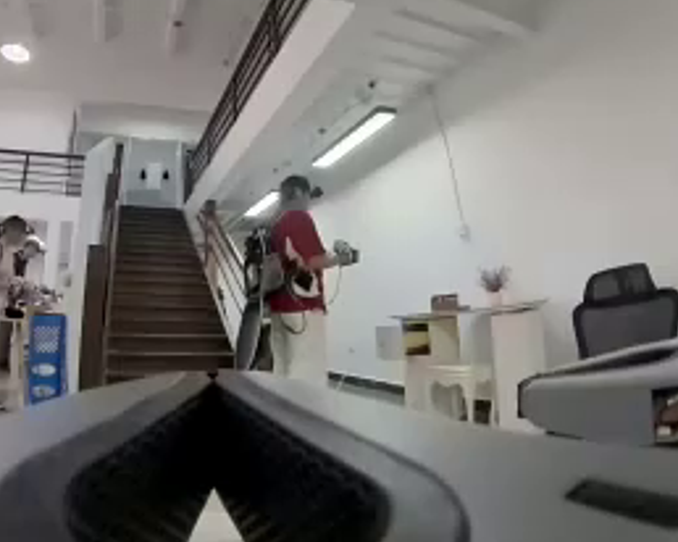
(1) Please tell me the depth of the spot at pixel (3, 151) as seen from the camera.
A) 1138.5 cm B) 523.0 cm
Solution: B
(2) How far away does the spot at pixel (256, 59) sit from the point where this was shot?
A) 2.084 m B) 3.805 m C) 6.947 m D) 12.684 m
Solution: B
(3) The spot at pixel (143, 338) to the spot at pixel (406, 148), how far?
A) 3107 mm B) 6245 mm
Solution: A
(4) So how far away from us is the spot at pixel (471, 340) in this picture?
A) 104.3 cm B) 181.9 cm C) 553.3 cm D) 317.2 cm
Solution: D
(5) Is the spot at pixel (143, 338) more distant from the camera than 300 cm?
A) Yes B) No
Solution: A
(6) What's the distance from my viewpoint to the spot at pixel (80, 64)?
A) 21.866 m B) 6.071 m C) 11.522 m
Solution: B
